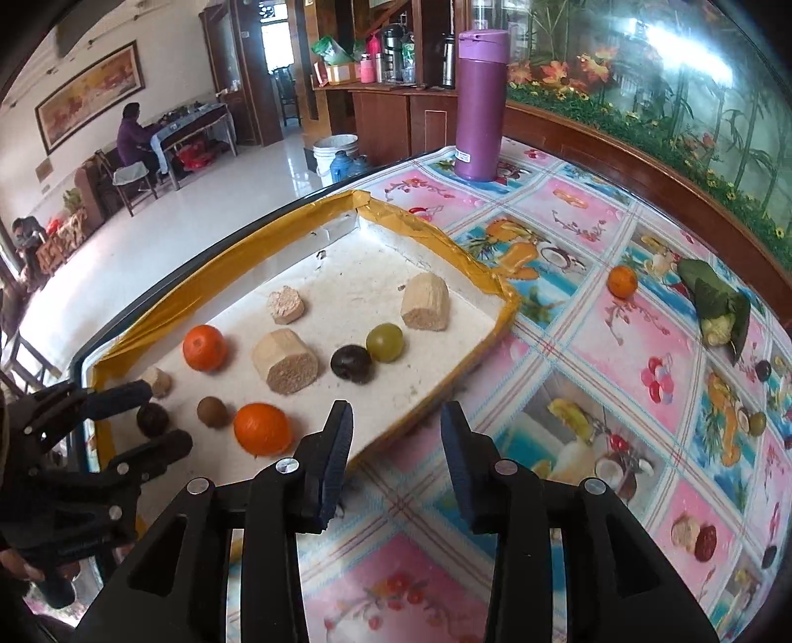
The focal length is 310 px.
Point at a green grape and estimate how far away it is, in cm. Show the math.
Location: (386, 340)
Edge pixels: (384, 323), (384, 362)
Span in the image = 362 - 323 = 39 px
Physical span ≈ 2.5 cm
Distance from the camera = focal length · physical span / span in the image = 310 · 2.5 / 39 = 19.9 cm
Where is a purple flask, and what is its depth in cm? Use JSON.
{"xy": [474, 119], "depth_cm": 30.5}
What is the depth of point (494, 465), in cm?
7.6
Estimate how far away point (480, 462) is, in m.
0.081
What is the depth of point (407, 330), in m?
0.217
